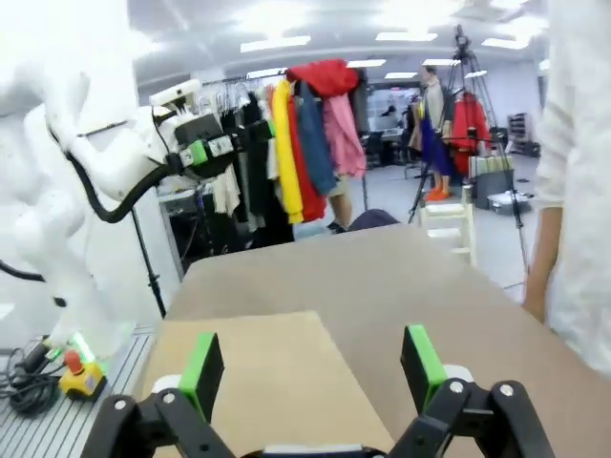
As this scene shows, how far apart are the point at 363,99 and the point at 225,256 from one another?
140.6 centimetres

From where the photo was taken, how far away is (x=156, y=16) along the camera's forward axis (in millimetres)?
2776

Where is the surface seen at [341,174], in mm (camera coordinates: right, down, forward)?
(204, -353, 1954)

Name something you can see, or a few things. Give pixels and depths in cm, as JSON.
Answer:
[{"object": "box", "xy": [259, 383], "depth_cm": 30.0}]

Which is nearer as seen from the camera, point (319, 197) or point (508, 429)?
point (508, 429)

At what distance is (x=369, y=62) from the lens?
18.609ft

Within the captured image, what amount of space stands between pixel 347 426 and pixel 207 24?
4.25 m

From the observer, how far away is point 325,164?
180.2 cm

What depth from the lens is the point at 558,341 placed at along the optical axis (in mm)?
365

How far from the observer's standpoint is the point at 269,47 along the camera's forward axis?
4.86 meters

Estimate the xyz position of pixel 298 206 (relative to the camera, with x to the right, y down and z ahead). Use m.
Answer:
(-0.037, -0.151, 1.783)

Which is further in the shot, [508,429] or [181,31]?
[181,31]

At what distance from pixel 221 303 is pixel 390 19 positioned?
15.884 ft

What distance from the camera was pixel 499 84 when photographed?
14.942ft

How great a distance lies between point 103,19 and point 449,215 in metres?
2.51

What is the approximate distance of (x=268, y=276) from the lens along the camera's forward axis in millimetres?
725

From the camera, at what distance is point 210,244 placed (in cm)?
295.2

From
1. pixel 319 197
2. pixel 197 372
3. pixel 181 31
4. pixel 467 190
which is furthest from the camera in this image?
pixel 181 31
